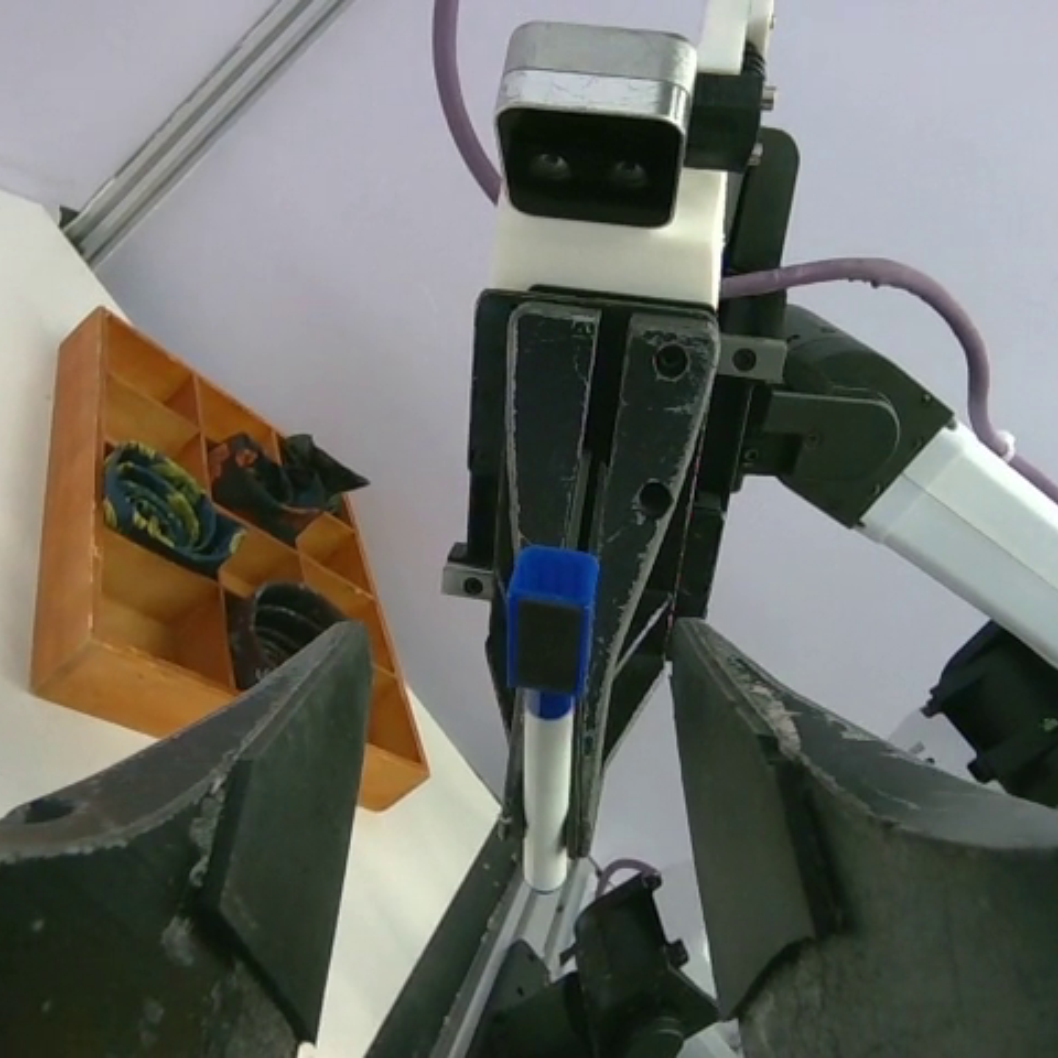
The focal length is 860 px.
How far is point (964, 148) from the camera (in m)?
0.687
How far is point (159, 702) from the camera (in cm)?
45.4
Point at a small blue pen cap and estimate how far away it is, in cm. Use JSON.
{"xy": [554, 578], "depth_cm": 13.6}
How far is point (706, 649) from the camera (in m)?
0.127
